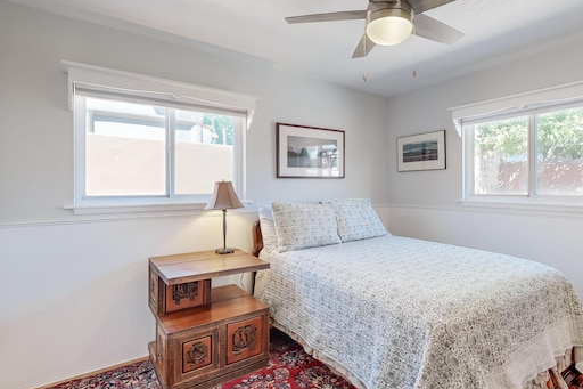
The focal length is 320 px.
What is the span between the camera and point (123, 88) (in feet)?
7.57

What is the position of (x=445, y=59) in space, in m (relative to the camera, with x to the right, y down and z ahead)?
(1.42, -1.23, 2.78)

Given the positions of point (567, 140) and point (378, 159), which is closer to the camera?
point (567, 140)

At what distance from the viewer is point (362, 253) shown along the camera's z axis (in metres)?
2.38

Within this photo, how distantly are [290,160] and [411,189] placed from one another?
5.08 feet

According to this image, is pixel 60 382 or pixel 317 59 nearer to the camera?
pixel 60 382

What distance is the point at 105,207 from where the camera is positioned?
231 cm

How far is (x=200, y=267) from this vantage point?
2.20 meters

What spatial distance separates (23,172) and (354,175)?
116 inches

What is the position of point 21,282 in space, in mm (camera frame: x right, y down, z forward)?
(-1692, 546, 2111)

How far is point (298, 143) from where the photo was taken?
325 cm

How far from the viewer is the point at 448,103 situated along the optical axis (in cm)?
325

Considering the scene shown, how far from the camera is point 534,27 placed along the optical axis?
217cm

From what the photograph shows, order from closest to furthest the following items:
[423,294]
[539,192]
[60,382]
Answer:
[423,294] < [60,382] < [539,192]

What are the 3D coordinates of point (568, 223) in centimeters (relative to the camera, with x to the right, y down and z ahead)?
(220, 22, 239)

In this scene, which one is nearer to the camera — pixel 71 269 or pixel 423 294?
pixel 423 294

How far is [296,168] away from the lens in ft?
10.7

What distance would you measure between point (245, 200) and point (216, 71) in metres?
1.16

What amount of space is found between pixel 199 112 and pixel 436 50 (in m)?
2.08

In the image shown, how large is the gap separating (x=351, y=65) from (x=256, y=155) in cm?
125

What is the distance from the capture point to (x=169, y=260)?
2.39 m

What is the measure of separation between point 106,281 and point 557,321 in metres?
2.89

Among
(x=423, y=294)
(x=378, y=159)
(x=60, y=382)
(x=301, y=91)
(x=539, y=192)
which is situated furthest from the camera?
(x=378, y=159)
